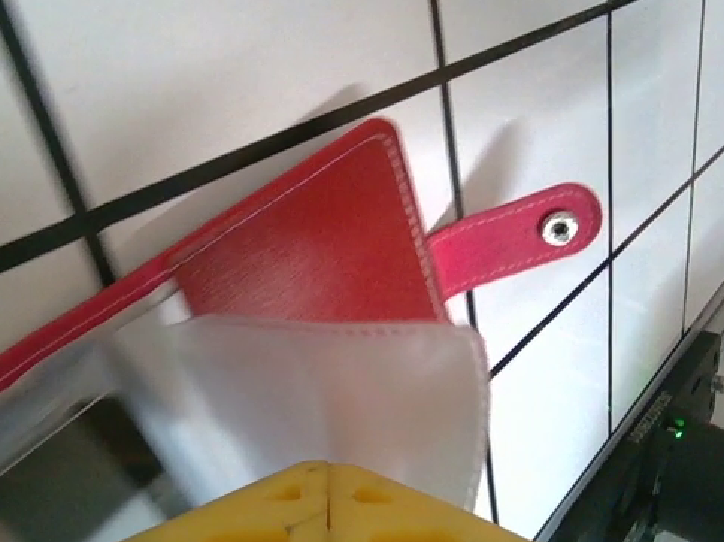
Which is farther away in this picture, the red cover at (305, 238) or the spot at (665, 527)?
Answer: the spot at (665, 527)
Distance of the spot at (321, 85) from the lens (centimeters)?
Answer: 12.6 centimeters
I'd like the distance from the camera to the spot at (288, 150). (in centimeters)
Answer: 12.2 centimeters
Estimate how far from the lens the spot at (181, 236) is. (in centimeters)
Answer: 10.8 centimeters
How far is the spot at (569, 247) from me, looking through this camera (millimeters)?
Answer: 169 millimeters
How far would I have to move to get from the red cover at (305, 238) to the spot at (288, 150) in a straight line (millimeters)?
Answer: 19 millimeters
